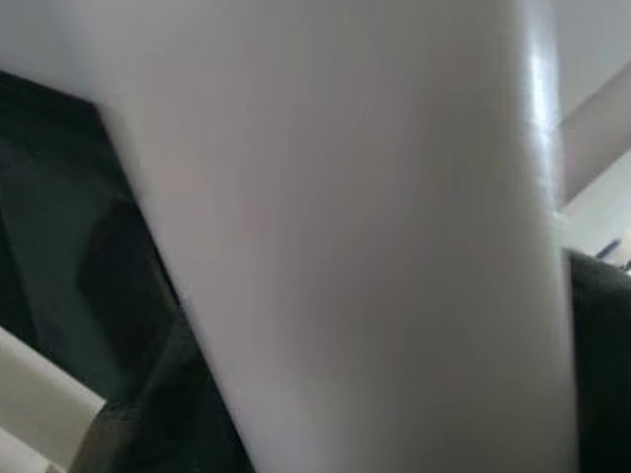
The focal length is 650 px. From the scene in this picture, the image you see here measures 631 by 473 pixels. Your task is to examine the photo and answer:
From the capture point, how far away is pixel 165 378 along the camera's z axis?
0.062 metres

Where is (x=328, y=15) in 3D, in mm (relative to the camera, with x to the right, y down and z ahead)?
(1, -20, 58)

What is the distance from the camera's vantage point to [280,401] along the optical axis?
58 millimetres

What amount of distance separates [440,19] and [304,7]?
1.2 centimetres

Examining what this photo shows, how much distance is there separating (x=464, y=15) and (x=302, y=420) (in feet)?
0.129

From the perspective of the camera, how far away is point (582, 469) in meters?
0.059

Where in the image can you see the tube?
[343,261]

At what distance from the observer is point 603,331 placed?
60 mm

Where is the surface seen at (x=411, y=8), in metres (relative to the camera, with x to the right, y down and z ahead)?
(0.009, -0.021, 0.058)

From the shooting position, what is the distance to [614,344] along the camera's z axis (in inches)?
2.33

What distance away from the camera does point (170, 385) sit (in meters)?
0.062

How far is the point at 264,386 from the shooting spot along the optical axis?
58 mm

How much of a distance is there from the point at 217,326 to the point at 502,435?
0.089 feet

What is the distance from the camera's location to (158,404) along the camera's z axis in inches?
2.36
